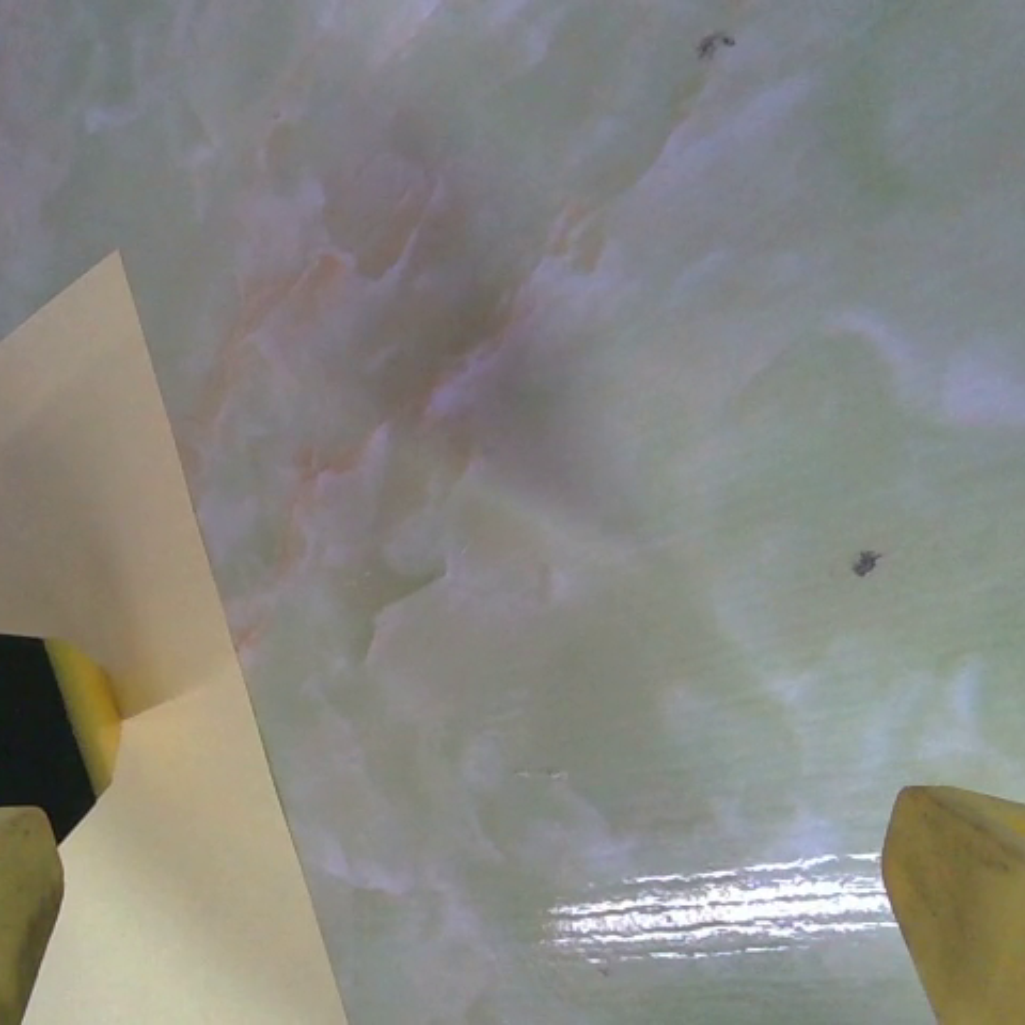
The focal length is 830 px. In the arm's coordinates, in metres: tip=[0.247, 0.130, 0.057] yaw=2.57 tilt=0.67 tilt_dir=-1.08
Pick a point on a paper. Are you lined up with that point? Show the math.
Paper: pixel (24, 507)
Where the gripper would land if lowered straight down: (634, 711)
Gap right in the picture ≈ -0.166 m
Gap up in the picture ≈ 0.025 m
Picture right, in the arm's axes = (cos(yaw), sin(yaw)) = (cos(2.57), sin(2.57)) = (-0.841, 0.541)
Picture up, in the arm's axes = (-sin(yaw), cos(yaw)) = (-0.541, -0.841)
Move = gap right * picture right + gap up * picture up = -0.166 * (-0.841, 0.541) + 0.025 * (-0.541, -0.841) = (0.126, -0.111) m
Target = tip + move = (0.247, 0.130) + (0.126, -0.111) = (0.373, 0.019) m
Distance to move = sqrt(0.126^2 + (-0.111)^2) = 0.168 m
Lined up (within 0.02 m)? 0.168 >= 0.02, so no
